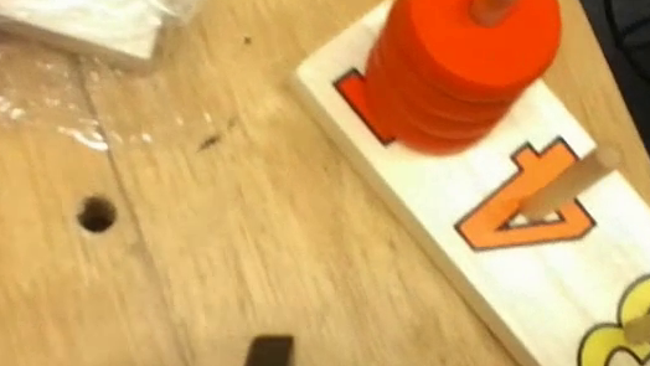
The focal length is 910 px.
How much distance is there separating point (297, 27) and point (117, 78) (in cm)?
5.0

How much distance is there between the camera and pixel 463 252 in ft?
0.752

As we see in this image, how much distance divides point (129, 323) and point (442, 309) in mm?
80

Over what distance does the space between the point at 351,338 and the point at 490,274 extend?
3.9cm

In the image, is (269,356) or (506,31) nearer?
(269,356)

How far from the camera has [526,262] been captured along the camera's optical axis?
23.1 centimetres

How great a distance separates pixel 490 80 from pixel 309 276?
0.235ft

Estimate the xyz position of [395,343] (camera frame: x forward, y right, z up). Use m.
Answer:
(0.232, 0.018, -0.042)

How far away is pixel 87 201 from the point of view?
0.230 meters

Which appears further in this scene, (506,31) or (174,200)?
(174,200)

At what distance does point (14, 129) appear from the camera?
0.231 meters

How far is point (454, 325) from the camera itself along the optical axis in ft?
0.776

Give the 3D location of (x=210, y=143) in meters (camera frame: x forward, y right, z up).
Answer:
(0.239, -0.030, 0.010)

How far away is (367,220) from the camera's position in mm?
241

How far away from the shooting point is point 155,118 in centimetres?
23.8

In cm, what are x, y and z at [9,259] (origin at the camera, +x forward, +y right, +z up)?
(22.2, -7.6, -1.9)

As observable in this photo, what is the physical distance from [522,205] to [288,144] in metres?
0.064

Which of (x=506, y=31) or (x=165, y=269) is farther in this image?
(x=165, y=269)

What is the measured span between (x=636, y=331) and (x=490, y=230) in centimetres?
4.6

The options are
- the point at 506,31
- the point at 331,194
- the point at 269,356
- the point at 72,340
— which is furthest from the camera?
the point at 331,194

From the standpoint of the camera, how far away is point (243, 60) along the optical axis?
0.811 feet

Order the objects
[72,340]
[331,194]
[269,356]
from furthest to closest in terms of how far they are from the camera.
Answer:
[331,194]
[72,340]
[269,356]

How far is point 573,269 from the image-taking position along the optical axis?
0.764 ft
